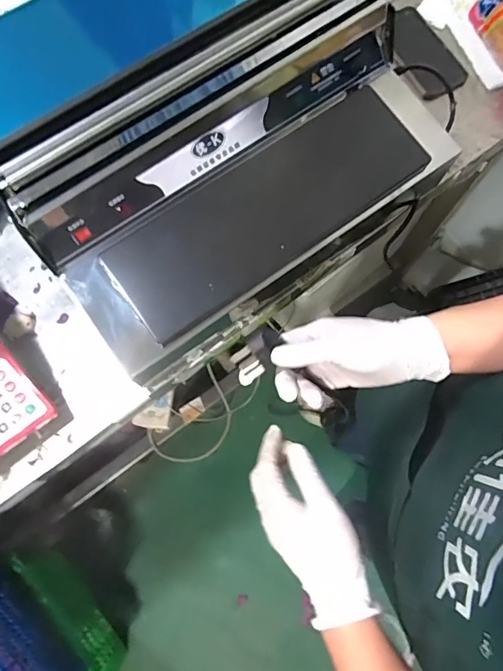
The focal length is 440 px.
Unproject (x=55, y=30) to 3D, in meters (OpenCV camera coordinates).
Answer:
(-0.249, -0.383, 0.554)

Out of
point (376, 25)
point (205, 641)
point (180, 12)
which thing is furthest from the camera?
point (205, 641)

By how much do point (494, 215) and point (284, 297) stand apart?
62.1 cm

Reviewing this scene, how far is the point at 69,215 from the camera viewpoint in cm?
47.9

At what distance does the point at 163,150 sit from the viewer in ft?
1.625

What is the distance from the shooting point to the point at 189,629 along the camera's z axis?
3.753 ft

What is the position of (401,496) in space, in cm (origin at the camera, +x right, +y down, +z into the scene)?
(16.3, 17.7, 49.1)

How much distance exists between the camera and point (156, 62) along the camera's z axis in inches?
19.27

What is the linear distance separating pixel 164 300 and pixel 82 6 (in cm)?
38.1

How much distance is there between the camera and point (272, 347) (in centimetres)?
38.4

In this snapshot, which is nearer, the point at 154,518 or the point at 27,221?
the point at 27,221

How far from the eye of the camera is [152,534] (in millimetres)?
1229

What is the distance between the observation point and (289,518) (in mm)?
375

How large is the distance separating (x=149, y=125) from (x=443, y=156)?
34.4 cm

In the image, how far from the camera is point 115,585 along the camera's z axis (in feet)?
3.864

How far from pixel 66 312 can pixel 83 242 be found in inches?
5.26

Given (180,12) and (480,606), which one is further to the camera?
(180,12)

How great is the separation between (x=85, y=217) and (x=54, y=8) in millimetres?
284

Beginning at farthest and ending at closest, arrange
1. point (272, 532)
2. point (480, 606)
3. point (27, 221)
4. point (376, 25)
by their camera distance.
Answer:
point (376, 25) → point (27, 221) → point (272, 532) → point (480, 606)

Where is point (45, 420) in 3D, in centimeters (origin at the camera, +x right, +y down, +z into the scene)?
(-24.9, 10.2, 52.2)

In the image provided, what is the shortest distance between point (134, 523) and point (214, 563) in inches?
9.79

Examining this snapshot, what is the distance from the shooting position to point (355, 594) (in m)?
0.339

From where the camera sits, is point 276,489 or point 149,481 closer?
point 276,489
